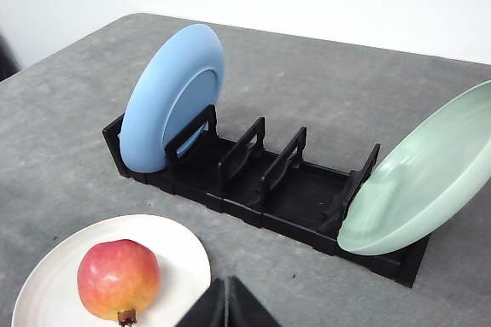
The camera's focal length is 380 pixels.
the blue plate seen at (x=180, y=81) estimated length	18.2 cm.
